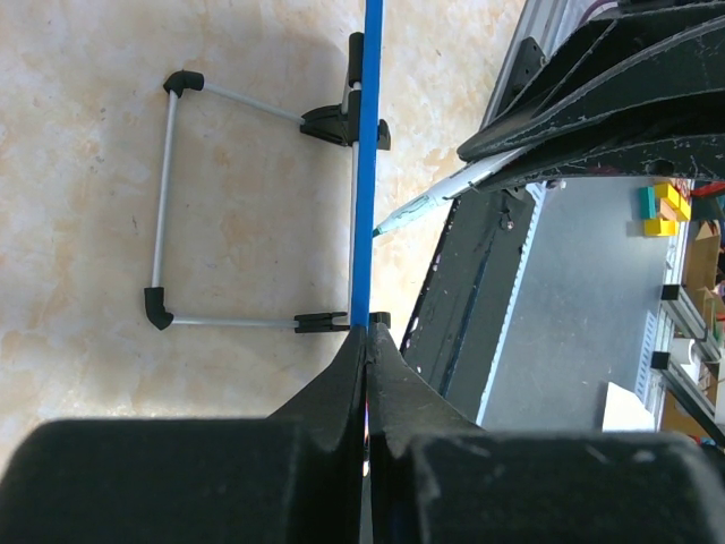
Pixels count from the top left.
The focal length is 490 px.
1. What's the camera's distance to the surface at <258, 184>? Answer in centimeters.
Depth: 33.9 centimeters.
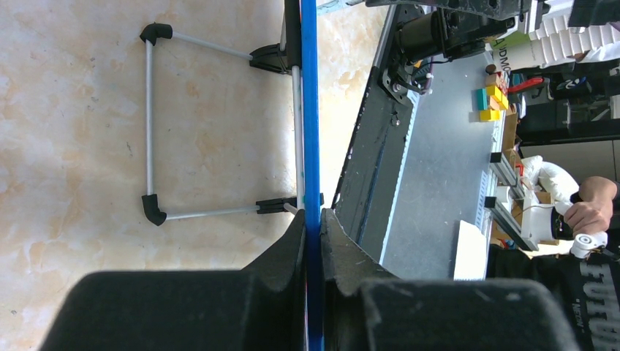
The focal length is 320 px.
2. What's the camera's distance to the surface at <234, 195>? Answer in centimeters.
Depth: 30.0 centimeters.
